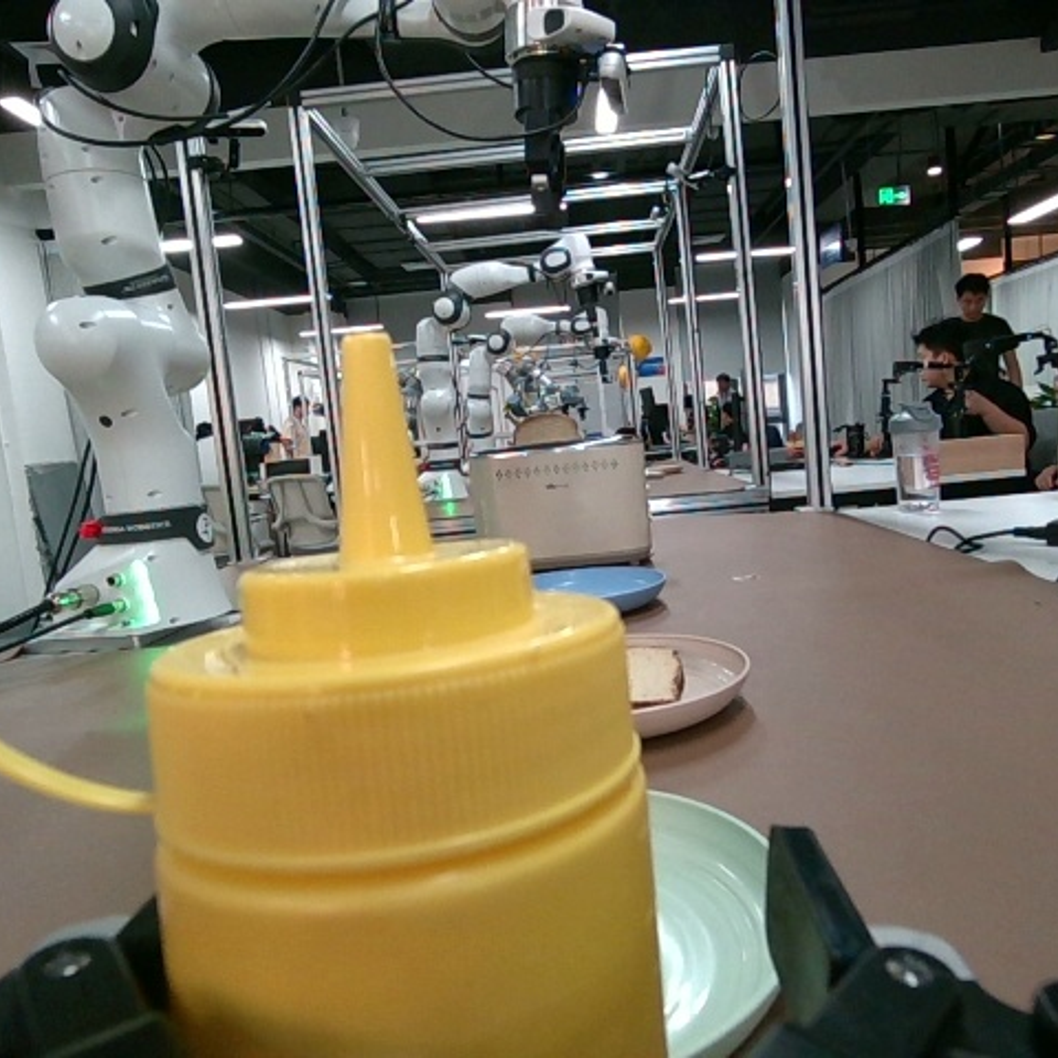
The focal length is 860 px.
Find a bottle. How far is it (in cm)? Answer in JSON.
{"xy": [413, 816], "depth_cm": 8.5}
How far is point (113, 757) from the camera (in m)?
0.578
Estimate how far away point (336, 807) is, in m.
0.085
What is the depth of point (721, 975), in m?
0.277
